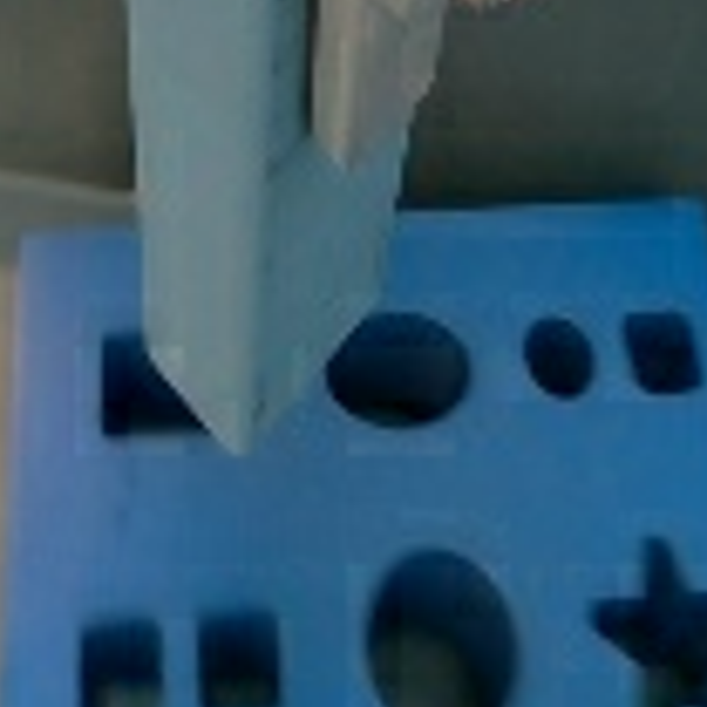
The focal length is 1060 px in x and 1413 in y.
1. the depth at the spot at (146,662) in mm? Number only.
317
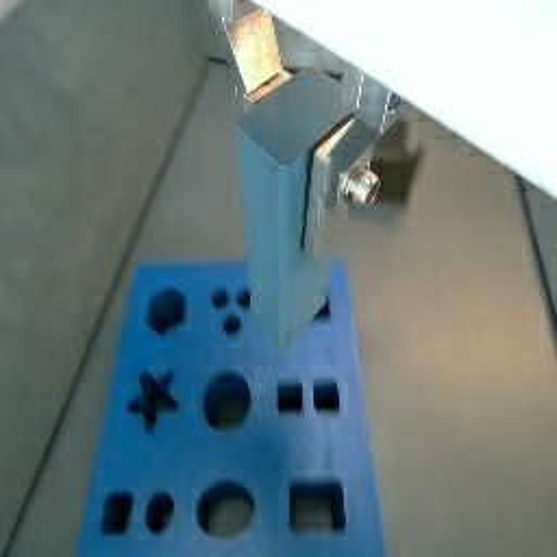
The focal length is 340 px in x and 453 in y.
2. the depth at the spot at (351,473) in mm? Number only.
273
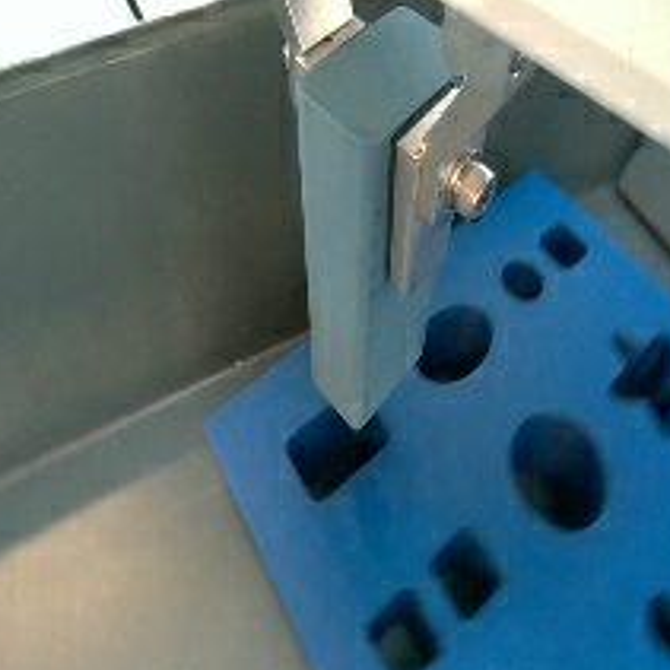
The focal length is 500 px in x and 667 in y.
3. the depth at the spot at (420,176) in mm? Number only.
116
